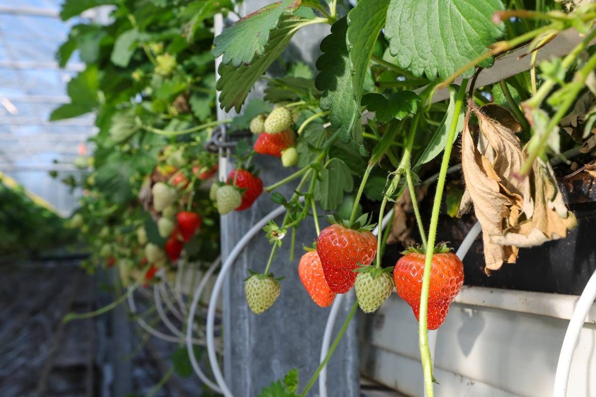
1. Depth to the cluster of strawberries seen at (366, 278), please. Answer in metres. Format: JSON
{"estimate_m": 0.447}
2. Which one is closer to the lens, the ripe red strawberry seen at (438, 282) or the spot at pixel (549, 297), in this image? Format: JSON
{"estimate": "ripe red strawberry seen at (438, 282)"}
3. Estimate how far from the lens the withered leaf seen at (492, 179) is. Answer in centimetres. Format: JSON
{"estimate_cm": 42.3}
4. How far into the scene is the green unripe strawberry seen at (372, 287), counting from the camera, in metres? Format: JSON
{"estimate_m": 0.445}
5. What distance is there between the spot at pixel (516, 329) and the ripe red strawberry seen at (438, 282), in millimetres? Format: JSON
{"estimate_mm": 161}
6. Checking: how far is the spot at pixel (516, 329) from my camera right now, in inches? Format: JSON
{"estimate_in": 22.4}
